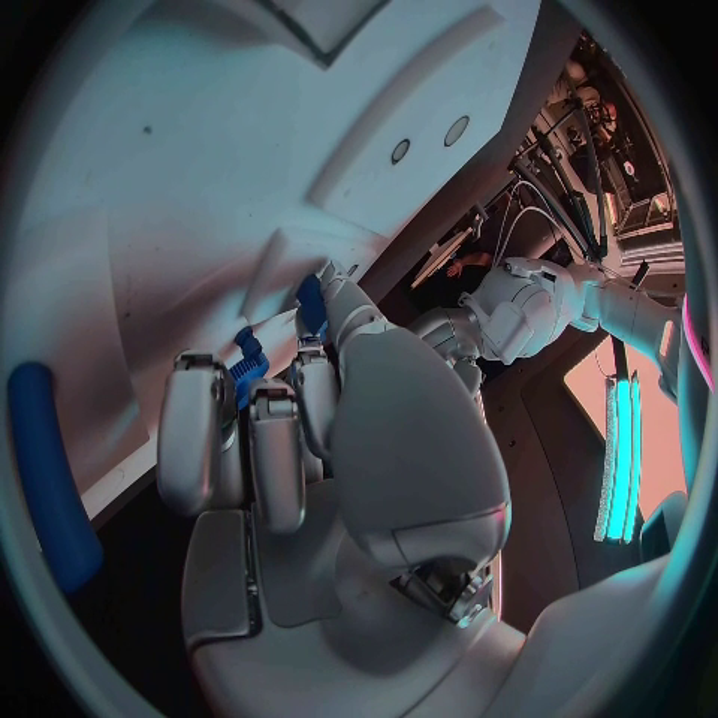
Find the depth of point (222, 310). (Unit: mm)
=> Approx. 87 mm.
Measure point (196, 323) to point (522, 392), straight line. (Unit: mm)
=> Approx. 2939 mm.
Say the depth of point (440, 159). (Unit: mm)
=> Approx. 105 mm.
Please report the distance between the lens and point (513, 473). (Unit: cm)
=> Approx. 141.5 cm.
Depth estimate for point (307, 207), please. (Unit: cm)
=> Approx. 7.8 cm.
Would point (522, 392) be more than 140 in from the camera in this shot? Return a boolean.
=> False
